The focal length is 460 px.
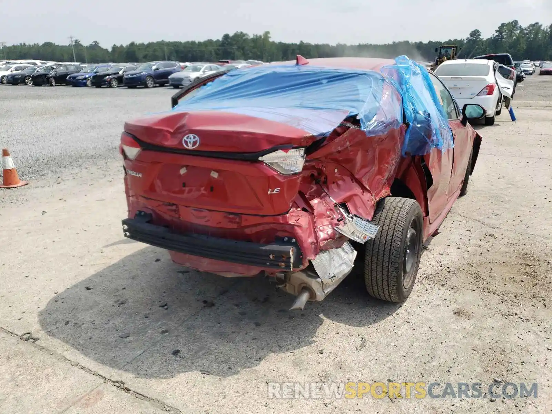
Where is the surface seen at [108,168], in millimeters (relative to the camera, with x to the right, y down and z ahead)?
(-2809, -645, 7738)

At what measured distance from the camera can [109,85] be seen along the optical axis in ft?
89.1

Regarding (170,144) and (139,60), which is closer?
(170,144)

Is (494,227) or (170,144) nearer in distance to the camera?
(170,144)

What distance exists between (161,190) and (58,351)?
127 centimetres

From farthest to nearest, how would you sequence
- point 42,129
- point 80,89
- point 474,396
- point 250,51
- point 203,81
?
1. point 250,51
2. point 80,89
3. point 42,129
4. point 203,81
5. point 474,396

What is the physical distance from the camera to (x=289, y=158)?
103 inches

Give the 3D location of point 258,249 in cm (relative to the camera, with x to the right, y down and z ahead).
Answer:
(-10, 25, 267)

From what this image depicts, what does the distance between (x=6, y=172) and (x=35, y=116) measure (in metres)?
8.22

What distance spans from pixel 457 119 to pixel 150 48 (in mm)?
82735

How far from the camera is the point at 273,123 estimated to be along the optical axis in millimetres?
2729

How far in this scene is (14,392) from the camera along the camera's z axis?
268cm

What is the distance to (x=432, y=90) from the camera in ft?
13.8

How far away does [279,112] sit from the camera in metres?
3.01

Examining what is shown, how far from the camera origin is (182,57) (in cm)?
7500

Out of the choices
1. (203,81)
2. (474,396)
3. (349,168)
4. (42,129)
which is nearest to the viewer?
(474,396)

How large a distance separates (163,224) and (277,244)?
0.87 metres

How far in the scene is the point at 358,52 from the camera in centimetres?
695

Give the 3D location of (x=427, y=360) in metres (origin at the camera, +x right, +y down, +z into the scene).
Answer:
(0.96, 0.97, 2.92)

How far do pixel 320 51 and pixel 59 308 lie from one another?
6.09 metres

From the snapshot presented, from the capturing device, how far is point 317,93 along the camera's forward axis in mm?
3559

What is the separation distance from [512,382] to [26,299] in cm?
354

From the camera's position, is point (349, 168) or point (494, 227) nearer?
point (349, 168)
